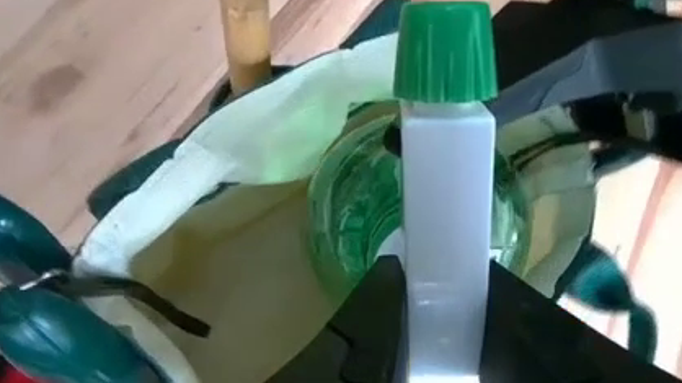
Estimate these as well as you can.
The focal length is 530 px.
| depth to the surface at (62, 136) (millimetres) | 291 |
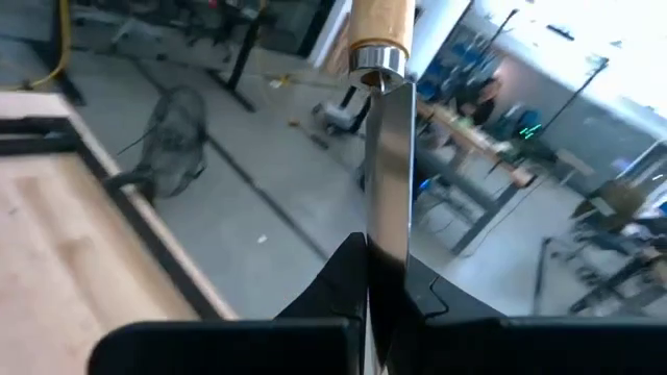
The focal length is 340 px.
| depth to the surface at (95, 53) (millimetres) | 2618 |
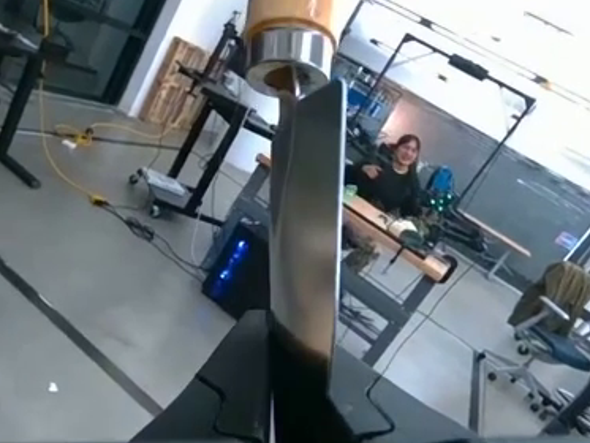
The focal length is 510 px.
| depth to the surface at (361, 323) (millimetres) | 3294 |
